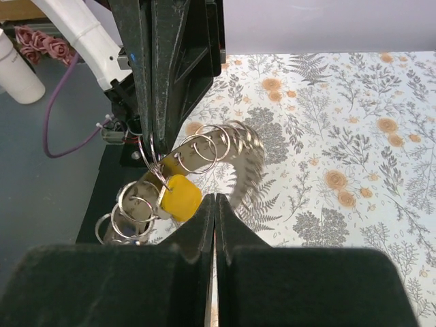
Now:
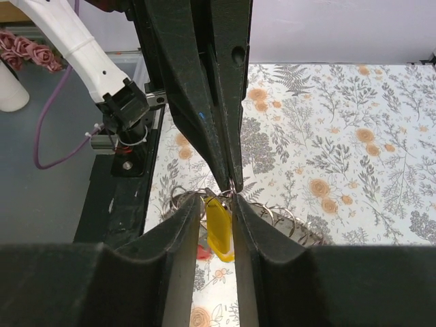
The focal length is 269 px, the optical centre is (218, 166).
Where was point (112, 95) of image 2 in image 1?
[119, 81]
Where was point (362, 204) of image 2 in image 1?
[382, 198]
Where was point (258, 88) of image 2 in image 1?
[272, 78]
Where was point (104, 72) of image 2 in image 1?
[111, 58]
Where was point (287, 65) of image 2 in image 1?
[303, 54]
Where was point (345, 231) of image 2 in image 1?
[364, 226]
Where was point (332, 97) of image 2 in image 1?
[351, 85]
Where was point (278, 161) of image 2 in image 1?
[291, 151]
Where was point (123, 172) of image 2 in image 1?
[132, 161]
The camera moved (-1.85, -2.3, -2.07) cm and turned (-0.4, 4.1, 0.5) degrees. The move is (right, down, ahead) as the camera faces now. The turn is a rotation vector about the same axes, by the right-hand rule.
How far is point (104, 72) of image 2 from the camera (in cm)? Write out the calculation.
Same point in image 1: (111, 58)
Lens distortion: small
Corrected for the turn = (111, 58) rotated by (0.4, -4.1, -0.5) degrees = (87, 53)
Parallax in y = 53 - 72 = -19 px
Pixels from centre = 53 - 166 = -113 px
Depth = (focal length * move down - pixels from centre * move ahead) / parallax = (269 * (-2.3) - (-113) * (-2.07)) / (-19) = (-618.7 - 233.91) / (-19) = -852.61 / (-19) = 44.9 cm
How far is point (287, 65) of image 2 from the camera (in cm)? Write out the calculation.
Same point in image 1: (303, 54)
Lens distortion: small
Corrected for the turn = (303, 54) rotated by (0.4, -4.1, -0.5) degrees = (282, 53)
Parallax in y = 53 - 65 = -12 px
Pixels from centre = 53 - 166 = -113 px
Depth = (focal length * move down - pixels from centre * move ahead) / parallax = (269 * (-2.3) - (-113) * (-2.07)) / (-12) = (-618.7 - 233.91) / (-12) = -852.61 / (-12) = 71.1 cm
